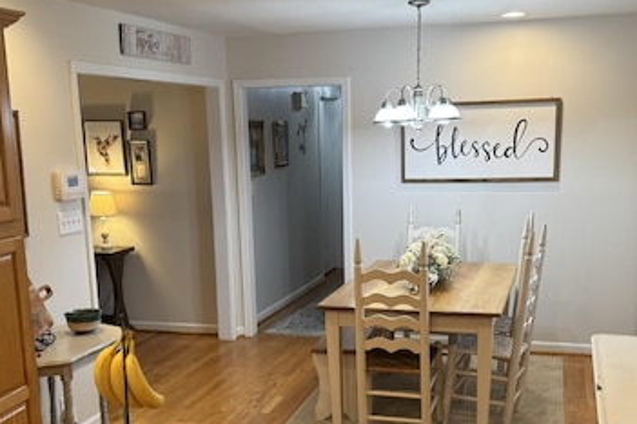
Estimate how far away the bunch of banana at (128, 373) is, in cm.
165.1
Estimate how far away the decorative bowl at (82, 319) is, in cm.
389.8
